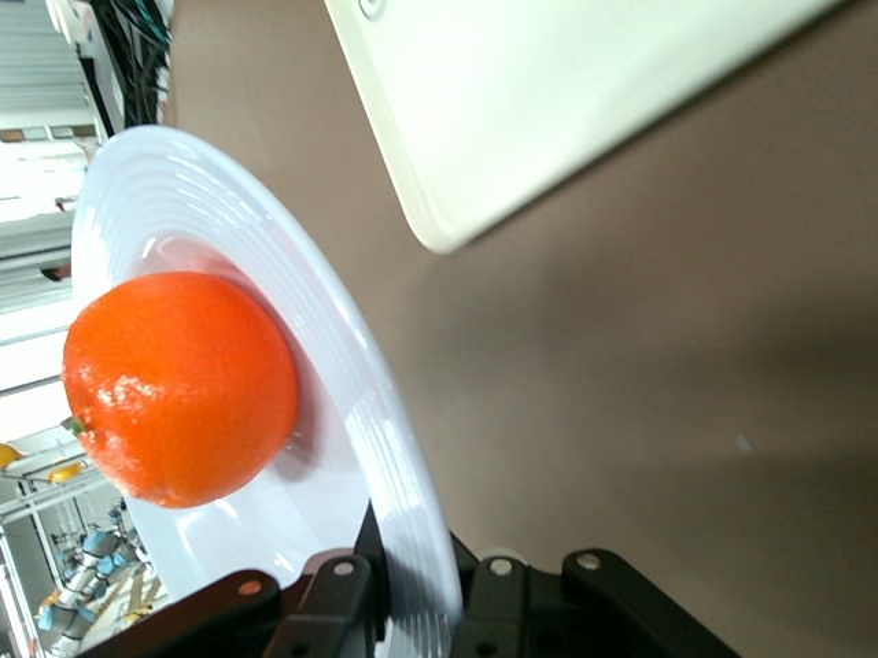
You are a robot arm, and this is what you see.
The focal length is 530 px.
**Question:** Which way does the orange near (x=179, y=373) have to go in the picture to reach the plate near (x=166, y=202)? Up or down? Format: JSON
**Answer:** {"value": "up"}

**Question:** camera fixed. does the plate near (x=166, y=202) move left or right to get centred horizontally? Format: JSON
**Answer:** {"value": "right"}

**Question:** To be horizontally centred in the wrist-camera photo, does the orange near (x=179, y=373) need to move right or left? Format: JSON
**Answer:** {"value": "right"}

**Question:** Would a 3 centimetres gap between the fingers be too small for the orange near (x=179, y=373)? Format: JSON
**Answer:** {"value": true}

